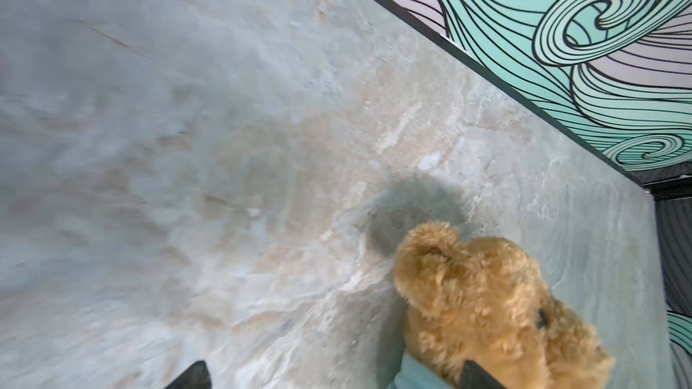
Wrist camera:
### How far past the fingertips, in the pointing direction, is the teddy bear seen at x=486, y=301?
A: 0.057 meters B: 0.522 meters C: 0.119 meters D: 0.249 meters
A: 0.057 meters

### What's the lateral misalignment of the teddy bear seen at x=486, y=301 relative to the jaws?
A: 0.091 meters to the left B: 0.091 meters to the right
B: 0.091 meters to the right

